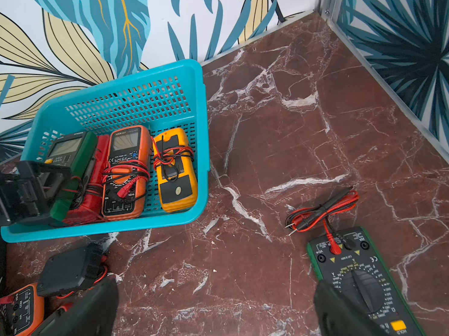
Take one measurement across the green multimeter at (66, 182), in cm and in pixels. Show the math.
Physical span ≈ 5.3 cm
Opposite edges: (46, 173), (78, 187)
Span in the image = √((78 - 46)² + (187 - 173)²) = 35 px
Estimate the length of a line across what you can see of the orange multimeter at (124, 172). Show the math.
Physical span ≈ 8.4 cm
Opposite edges: (103, 172), (149, 173)
Span in the image = √((149 - 103)² + (173 - 172)²) = 46 px
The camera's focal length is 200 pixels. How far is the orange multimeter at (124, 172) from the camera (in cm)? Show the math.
Depth = focal length · physical span / span in the image = 200 · 8.4 / 46 = 36.5 cm
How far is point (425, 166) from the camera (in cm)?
29.9
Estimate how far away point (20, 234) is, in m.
0.316
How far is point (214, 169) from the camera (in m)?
0.387
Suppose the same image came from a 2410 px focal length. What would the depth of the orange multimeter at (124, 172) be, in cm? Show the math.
Depth = focal length · physical span / span in the image = 2410 · 8.4 / 46 = 440.1 cm
